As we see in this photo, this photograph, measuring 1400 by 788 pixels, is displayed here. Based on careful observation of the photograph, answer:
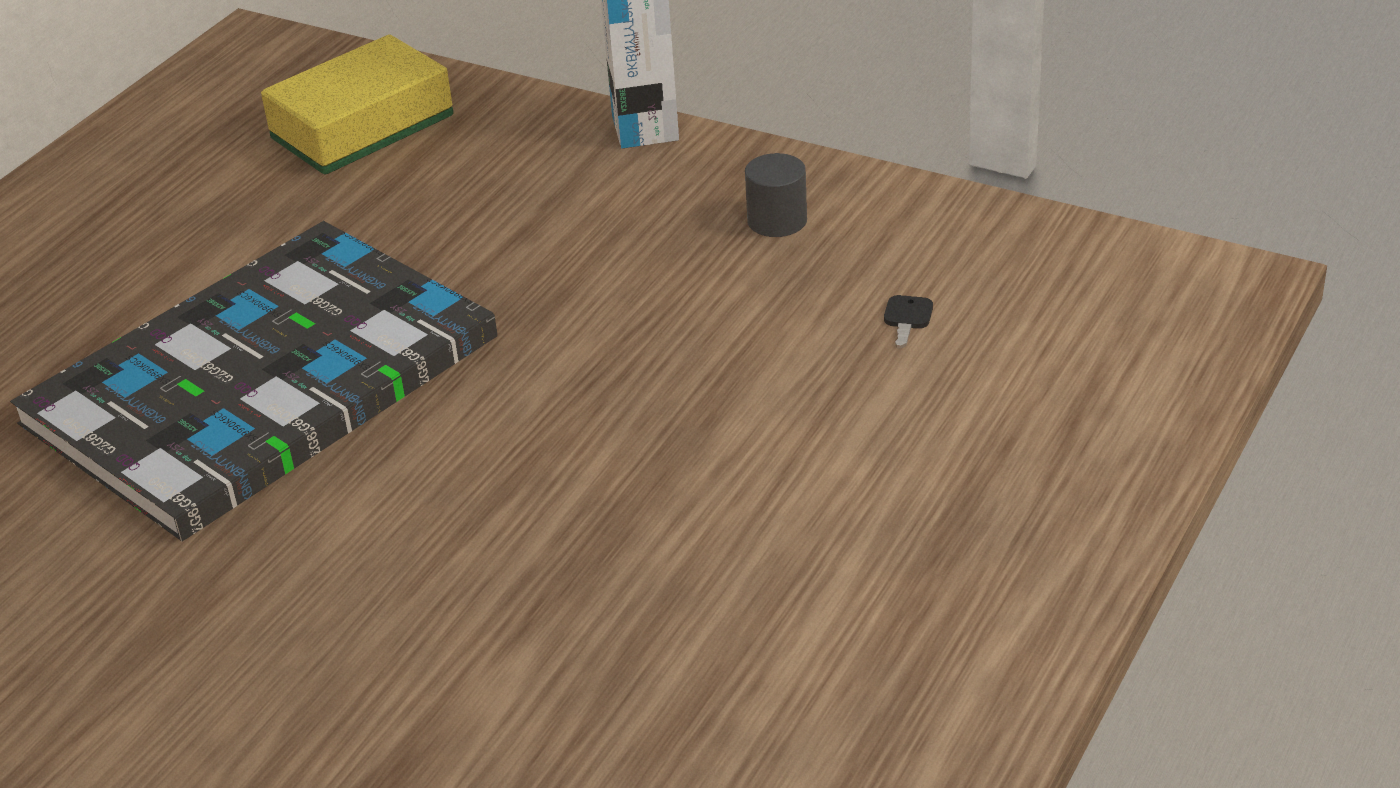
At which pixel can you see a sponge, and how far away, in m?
(357, 103), 1.456 m

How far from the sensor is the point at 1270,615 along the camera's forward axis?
2.186m

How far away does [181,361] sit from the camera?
50.15 inches

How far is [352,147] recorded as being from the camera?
1.464 meters

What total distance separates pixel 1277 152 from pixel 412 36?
4.240 ft

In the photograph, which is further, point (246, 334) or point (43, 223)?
point (43, 223)

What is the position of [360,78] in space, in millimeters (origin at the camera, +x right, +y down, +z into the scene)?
(-236, -220, 1483)

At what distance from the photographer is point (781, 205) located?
53.32 inches

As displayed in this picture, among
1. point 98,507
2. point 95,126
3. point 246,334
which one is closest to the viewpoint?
point 98,507

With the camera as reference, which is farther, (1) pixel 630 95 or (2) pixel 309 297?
(1) pixel 630 95

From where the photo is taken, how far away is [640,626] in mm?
1101

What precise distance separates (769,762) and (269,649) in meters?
0.272

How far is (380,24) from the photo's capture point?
10.771ft

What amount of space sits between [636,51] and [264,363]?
33.8 centimetres

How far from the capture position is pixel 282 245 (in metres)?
1.364

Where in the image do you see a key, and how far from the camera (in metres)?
(907,315), 1.291 metres

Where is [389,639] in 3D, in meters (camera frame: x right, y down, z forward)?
(-0.161, 0.127, 1.104)

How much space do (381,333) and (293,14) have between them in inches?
85.08

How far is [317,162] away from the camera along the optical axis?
1458mm
